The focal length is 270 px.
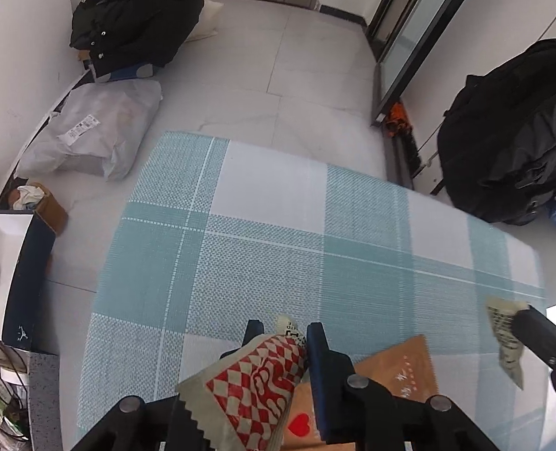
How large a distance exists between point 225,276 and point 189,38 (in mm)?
1318

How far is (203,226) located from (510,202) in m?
0.448

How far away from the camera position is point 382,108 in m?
0.852

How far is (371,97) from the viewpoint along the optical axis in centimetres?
106.8

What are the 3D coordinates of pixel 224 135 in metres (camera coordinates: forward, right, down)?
(0.774, -0.159, -0.271)

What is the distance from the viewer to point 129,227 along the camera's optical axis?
15.3 cm

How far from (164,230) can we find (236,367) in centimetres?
11.1

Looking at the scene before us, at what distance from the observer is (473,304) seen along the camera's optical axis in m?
0.180

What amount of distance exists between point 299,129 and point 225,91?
0.305 m

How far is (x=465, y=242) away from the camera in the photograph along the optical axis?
0.206 metres

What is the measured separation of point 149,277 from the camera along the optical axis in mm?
143

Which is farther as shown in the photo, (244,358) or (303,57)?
(303,57)

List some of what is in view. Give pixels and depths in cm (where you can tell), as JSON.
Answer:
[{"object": "red-and-white checkered wrapper", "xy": [254, 391], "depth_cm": 6.7}, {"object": "teal plaid table", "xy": [283, 250], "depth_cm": 16.6}, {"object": "black jacket", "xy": [137, 15]}, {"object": "black backpack", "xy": [526, 130]}, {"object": "white plastic bag", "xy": [97, 135], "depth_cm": 54.1}]

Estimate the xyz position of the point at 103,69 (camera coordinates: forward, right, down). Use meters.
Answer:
(0.632, -0.545, -0.521)

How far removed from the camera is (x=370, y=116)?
982mm

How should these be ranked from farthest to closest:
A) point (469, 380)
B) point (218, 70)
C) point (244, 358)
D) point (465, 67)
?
1. point (218, 70)
2. point (465, 67)
3. point (469, 380)
4. point (244, 358)

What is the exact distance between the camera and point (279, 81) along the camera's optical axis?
972mm

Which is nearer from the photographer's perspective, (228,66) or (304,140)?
(304,140)
